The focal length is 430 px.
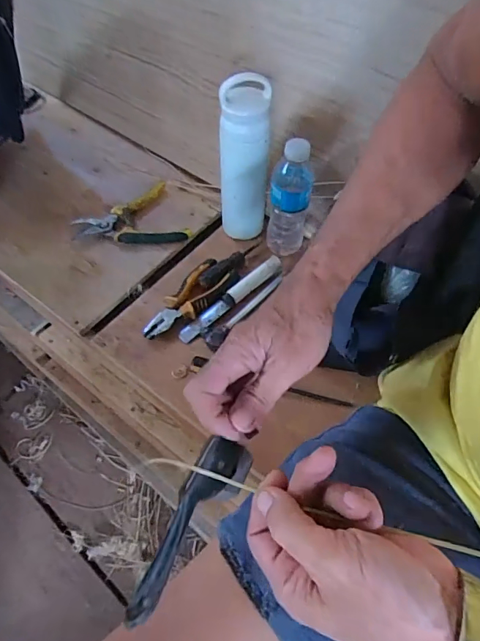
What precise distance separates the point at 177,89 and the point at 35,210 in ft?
1.03

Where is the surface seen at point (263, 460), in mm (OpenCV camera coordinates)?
(27, 161, 498)

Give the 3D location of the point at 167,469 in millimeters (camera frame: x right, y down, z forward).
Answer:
(-105, 214, 623)

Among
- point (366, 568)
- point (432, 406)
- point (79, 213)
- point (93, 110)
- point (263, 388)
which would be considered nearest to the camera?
point (366, 568)

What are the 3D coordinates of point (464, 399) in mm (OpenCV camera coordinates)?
(169, 59, 325)

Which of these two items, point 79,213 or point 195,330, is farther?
point 79,213

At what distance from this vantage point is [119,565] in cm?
68.8

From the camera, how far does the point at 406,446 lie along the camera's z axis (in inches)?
14.90

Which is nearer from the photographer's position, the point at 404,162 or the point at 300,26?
the point at 404,162

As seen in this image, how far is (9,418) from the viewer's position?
0.84 meters

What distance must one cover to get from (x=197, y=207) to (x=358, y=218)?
0.44m

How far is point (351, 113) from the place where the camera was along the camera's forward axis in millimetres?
554

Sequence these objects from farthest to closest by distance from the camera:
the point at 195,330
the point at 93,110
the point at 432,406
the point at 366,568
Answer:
the point at 93,110 > the point at 195,330 > the point at 432,406 > the point at 366,568

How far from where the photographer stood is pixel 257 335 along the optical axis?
1.028ft

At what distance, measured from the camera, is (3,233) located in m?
0.70

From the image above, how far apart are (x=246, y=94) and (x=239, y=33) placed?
0.520 ft

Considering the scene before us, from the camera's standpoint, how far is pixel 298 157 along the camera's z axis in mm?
536

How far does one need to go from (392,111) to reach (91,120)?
68.4 centimetres

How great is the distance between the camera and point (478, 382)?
1.014ft

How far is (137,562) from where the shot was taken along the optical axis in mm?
689

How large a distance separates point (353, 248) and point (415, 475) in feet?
0.65

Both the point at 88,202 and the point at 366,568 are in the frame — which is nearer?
the point at 366,568

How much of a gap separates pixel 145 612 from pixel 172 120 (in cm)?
70.5
